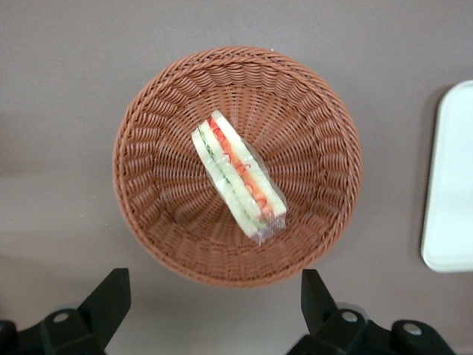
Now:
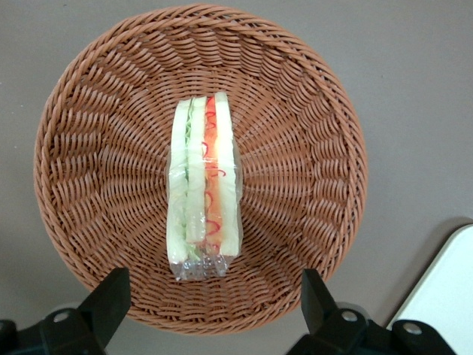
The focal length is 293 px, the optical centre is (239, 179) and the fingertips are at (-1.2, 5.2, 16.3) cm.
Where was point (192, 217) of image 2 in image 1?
[246, 204]
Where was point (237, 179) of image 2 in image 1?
[259, 164]
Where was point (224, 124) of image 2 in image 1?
[230, 133]
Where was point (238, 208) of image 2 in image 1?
[271, 182]
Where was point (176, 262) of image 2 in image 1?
[253, 234]
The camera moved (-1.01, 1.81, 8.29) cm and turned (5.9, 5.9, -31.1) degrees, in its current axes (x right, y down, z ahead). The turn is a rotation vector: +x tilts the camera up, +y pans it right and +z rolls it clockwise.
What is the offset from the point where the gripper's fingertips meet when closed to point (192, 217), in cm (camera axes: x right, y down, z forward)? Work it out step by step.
Same point in image 1: (246, 204)
Lens distortion: small
With the camera's turn undone = (246, 204) rotated by (-5.9, -5.9, 31.1) degrees = (195, 225)
Parallax in y = 225 - 217 = 8 px, too small to triangulate
Estimated depth ≈ 19.2 cm
Right of the camera = (x - centre x) * depth / focal length = (192 - 239) * 19.2 / 293 = -3.1 cm
Down from the camera = (y - centre y) * depth / focal length = (217 - 179) * 19.2 / 293 = 2.5 cm
From the fingertips = (right, down, depth) - fingertips = (-3.1, 2.5, 19.2) - (-1.2, 5.2, 16.3) = (-1.9, -2.7, 2.9) cm
Would closing now pinch that exact spot? no
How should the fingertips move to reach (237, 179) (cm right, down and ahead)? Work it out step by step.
Same point in image 1: (259, 164)
Lens distortion: small
With the camera's turn undone = (259, 164) rotated by (-5.9, -5.9, 31.1) degrees = (227, 197)
Parallax in y = 197 - 179 = 18 px
Pixels from centre = 197 - 179 = 18 px
Depth = (focal length * move down - pixels from centre * move ahead) / parallax = (293 * 1.81 - 18 * 8.29) / 18 = (530.33 - 149.22) / 18 = 381.11 / 18 = 21.2 cm
Right of the camera = (x - centre x) * depth / focal length = (237 - 239) * 21.2 / 293 = -0.1 cm
Down from the camera = (y - centre y) * depth / focal length = (179 - 179) * 21.2 / 293 = 0.0 cm
From the fingertips = (right, down, depth) - fingertips = (-0.1, 0.0, 21.2) - (-1.2, 5.2, 16.3) = (1.1, -5.2, 4.9) cm
Would closing now pinch that exact spot? no
